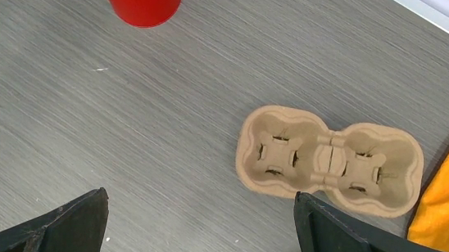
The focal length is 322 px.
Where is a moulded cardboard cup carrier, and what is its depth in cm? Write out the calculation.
Pixel: (327, 162)
Opposite edges: (238, 143), (421, 179)
Apparent size = √((421 - 238)² + (179 - 143)²) = 187 px
Real size ≈ 21.5 cm
Depth = focal length × real size / apparent size = 322 × 21.5 / 187 = 37.0 cm
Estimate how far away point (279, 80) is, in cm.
45.1
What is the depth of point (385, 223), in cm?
42.4
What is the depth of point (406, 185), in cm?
36.7
